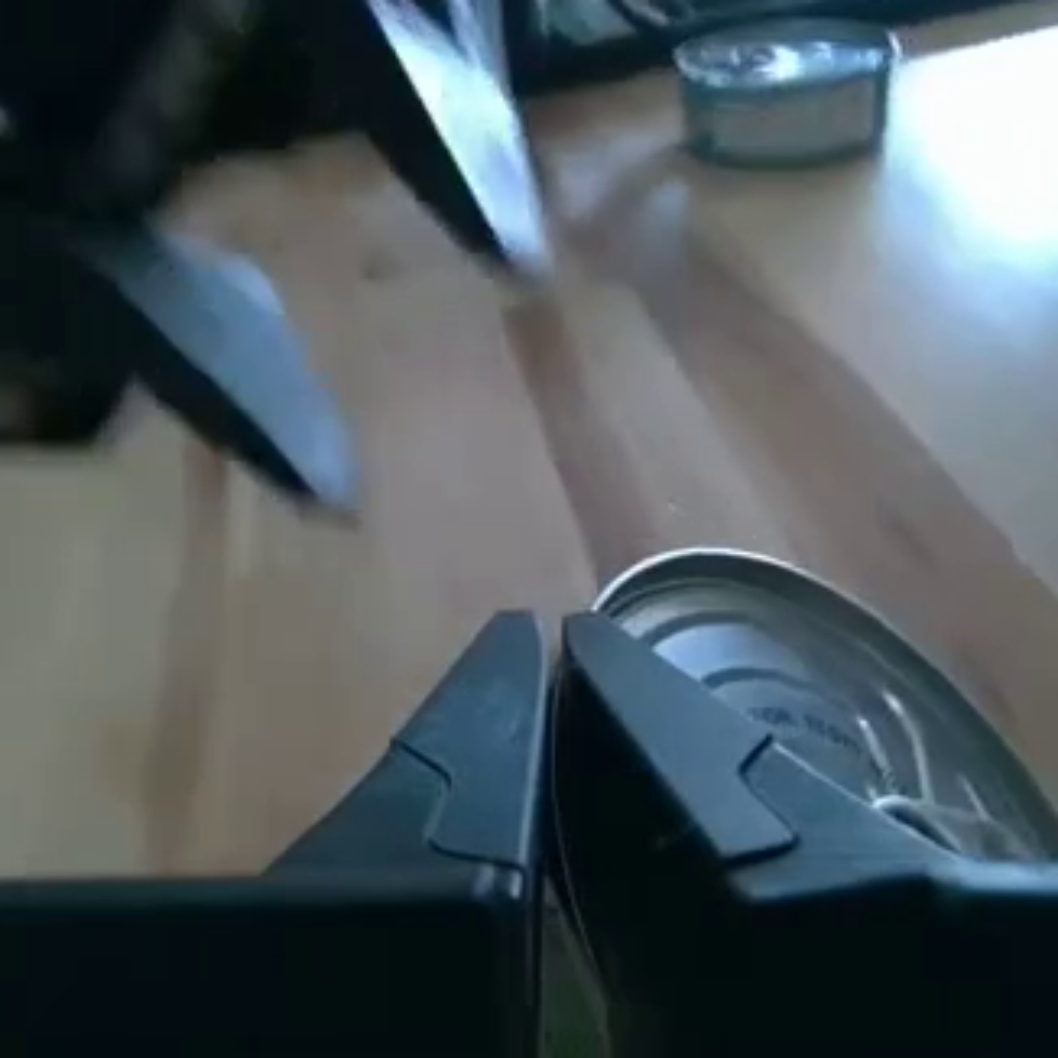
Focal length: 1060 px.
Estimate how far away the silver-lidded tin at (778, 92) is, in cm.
40.5
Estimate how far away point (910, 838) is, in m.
0.062
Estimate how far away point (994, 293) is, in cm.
31.4
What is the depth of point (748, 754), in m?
0.073
